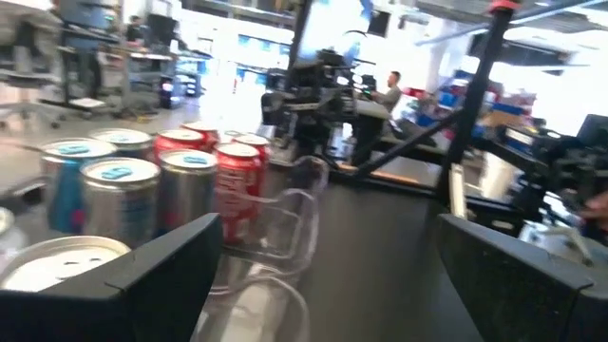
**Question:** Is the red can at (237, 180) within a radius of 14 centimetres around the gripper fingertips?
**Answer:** nope

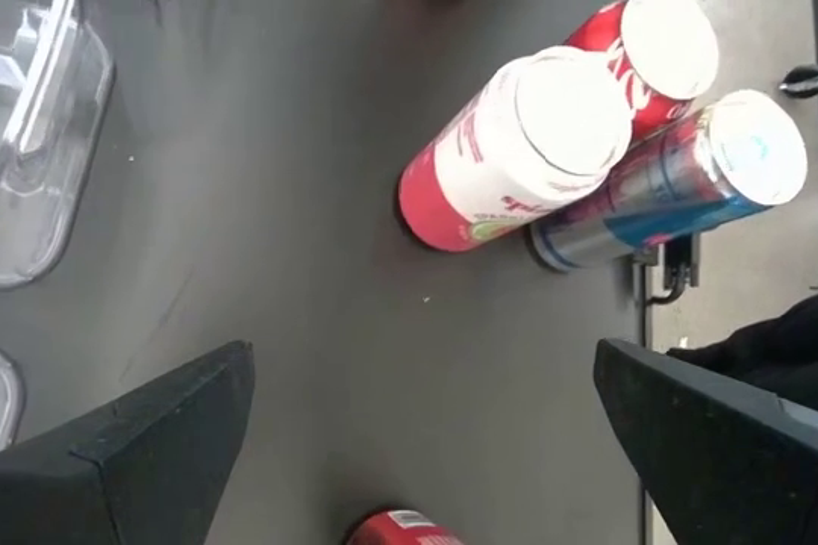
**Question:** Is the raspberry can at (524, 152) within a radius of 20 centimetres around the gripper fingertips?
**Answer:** yep

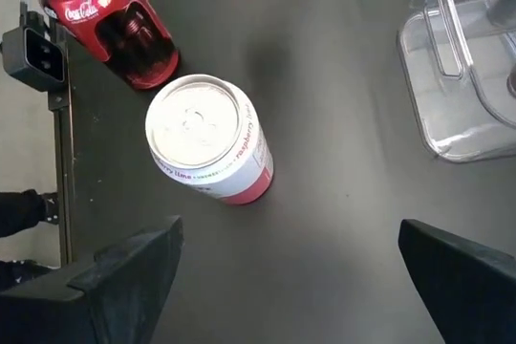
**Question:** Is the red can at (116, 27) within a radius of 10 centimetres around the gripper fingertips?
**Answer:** nope

